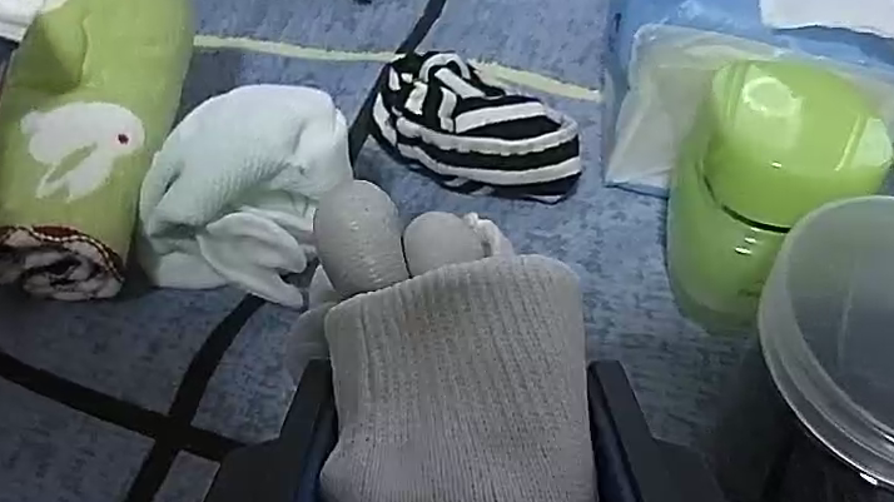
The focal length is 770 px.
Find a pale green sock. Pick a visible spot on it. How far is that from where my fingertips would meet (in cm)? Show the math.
Where the fingertips would meet: pixel (460, 403), depth ≈ 12.9 cm
Pale green sock: pixel (249, 202), depth ≈ 18.3 cm
Ahead = object depth − fingertip depth = 18.3 − 12.9 = 5.4 cm
Right of the fingertips ≈ -5.1 cm
Down from the fingertips ≈ -3.4 cm
Total distance = √(ahead² + right² + down²) = √(5.4² + (-5.1)² + (-3.4)²) = 8.2 cm
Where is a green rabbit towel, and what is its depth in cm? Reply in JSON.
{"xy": [87, 127], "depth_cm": 19.8}
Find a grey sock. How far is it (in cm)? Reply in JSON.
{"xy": [462, 427], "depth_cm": 9.5}
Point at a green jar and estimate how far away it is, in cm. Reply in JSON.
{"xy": [788, 177], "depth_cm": 16.4}
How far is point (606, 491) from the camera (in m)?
0.091
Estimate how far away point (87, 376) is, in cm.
18.1
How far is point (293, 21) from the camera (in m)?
0.317
